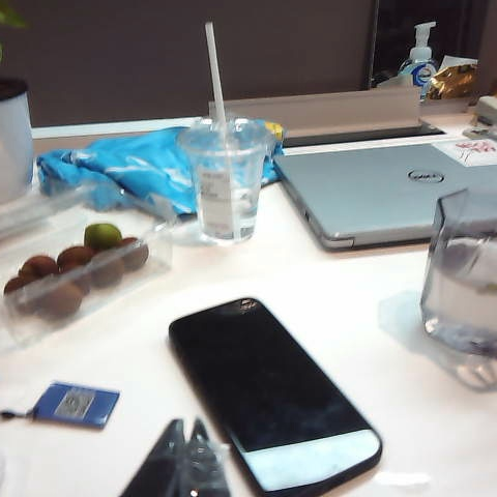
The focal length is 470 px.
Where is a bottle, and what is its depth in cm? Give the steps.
Pixel: (420, 64)
Edge pixels: (409, 53), (437, 64)
Apparent size = √((437 - 409)² + (64 - 53)²) = 30 px
True size ≈ 5.8 cm
Depth = focal length × true size / apparent size = 470 × 5.8 / 30 = 90.9 cm
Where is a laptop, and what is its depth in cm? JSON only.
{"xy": [364, 197], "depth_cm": 52.3}
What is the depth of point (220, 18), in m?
0.728
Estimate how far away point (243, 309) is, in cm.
37.4
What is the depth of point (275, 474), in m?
0.257
